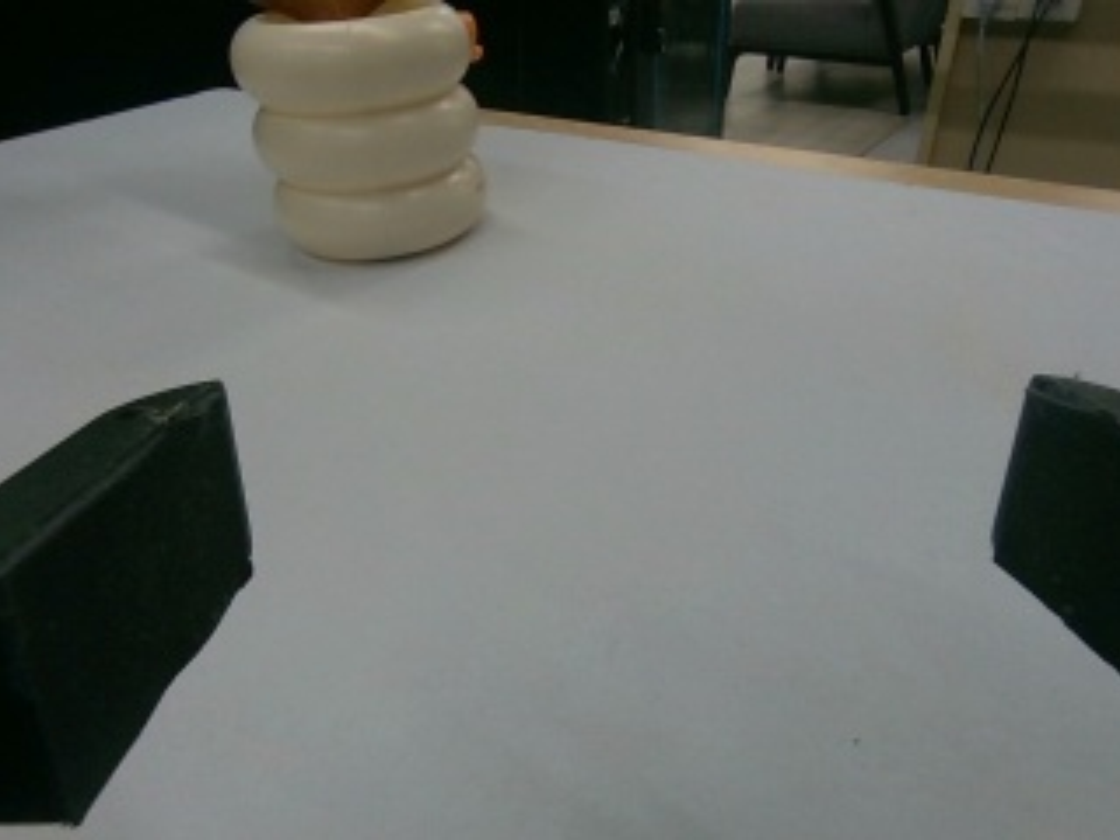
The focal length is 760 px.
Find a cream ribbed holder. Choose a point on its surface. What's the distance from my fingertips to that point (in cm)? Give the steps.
Where the fingertips would meet: at (625, 463), depth ≈ 11.2 cm
Cream ribbed holder: at (369, 113), depth ≈ 31.8 cm
Ahead = object depth - fingertip depth = 31.8 - 11.2 = 20.6 cm
Right of the fingertips ≈ -9.1 cm
Down from the fingertips ≈ -13.5 cm
Distance = sqrt(ahead^2 + right^2 + down^2) = sqrt(20.6^2 + (-9.1)^2 + (-13.5)^2) = 26.3 cm
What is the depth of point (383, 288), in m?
0.334
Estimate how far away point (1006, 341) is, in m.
0.269
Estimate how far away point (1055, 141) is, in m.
1.313
